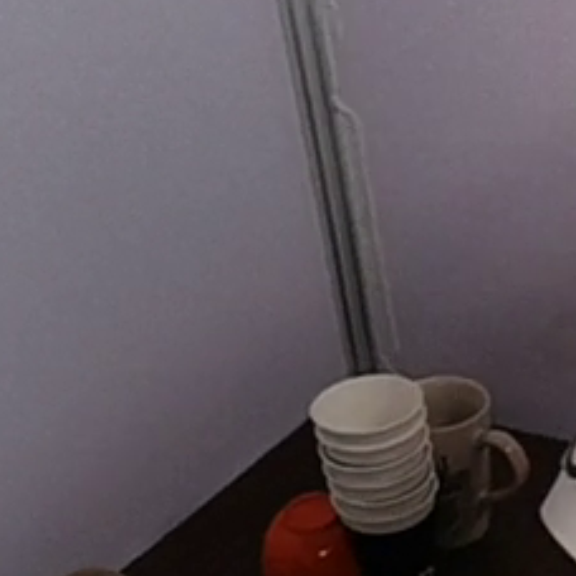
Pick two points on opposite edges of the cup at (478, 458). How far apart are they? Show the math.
True span ≈ 14.3 cm
Edge pixels: (470, 380), (487, 531)
Apparent span = √((487 - 470)² + (531 - 380)²) = 152 px
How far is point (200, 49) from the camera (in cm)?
81.7
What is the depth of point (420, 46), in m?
0.841
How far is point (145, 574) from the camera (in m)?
0.827
